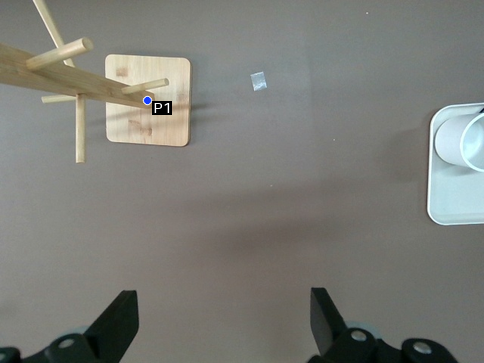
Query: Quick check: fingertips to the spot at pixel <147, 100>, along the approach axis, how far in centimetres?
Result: 36.0 cm.
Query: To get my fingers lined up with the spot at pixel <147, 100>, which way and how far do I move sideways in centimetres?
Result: Left by 15.8 cm.
